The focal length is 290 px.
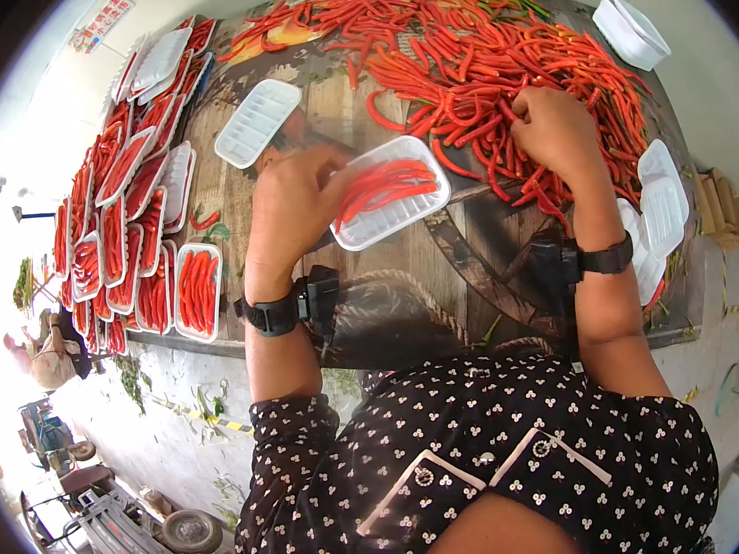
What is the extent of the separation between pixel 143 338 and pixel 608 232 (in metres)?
0.698

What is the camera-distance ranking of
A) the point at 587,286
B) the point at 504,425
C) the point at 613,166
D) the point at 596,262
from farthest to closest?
the point at 613,166 > the point at 587,286 > the point at 596,262 > the point at 504,425

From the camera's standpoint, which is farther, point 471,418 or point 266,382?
point 266,382

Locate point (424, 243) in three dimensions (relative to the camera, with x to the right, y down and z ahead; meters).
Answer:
(0.060, -0.037, 0.308)

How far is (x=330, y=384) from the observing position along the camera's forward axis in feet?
3.561

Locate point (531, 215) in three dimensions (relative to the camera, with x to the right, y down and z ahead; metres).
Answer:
(0.185, -0.073, 0.283)

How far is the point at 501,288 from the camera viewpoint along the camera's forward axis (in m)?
0.294

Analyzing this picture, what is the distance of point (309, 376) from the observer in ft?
0.981

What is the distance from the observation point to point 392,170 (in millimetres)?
302

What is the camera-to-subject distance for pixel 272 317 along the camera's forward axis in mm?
244

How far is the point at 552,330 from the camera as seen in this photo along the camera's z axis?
0.929 ft

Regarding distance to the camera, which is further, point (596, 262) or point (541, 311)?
point (541, 311)

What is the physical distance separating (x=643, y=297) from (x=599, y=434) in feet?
0.810

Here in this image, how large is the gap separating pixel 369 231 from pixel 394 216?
0.032m

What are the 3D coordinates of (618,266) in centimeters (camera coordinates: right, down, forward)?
(21.9, -1.3, 17.9)

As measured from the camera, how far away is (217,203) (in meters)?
0.356

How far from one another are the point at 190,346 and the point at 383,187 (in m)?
0.367

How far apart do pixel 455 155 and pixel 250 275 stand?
254 mm

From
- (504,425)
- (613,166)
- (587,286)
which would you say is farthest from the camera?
(613,166)

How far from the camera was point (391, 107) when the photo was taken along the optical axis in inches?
12.16

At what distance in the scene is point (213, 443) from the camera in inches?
46.48

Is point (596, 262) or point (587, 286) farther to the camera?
point (587, 286)

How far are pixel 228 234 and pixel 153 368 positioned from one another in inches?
58.01
